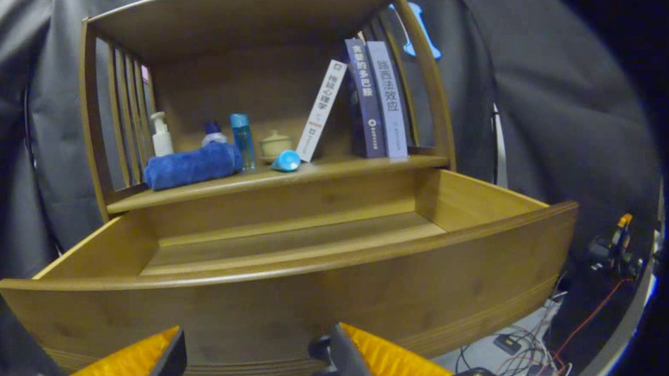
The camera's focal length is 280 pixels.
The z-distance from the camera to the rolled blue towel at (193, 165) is 41 centimeters.
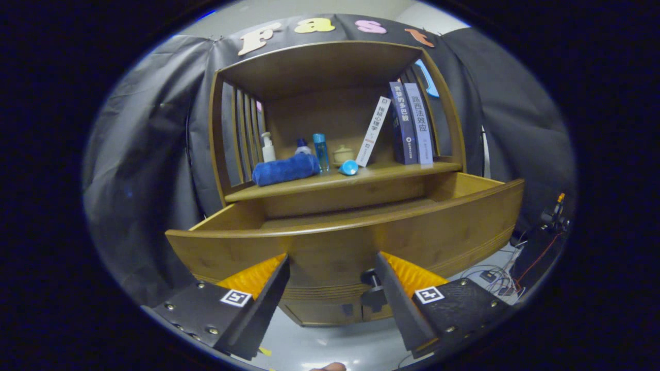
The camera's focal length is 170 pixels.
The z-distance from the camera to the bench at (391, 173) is 31 centimeters.
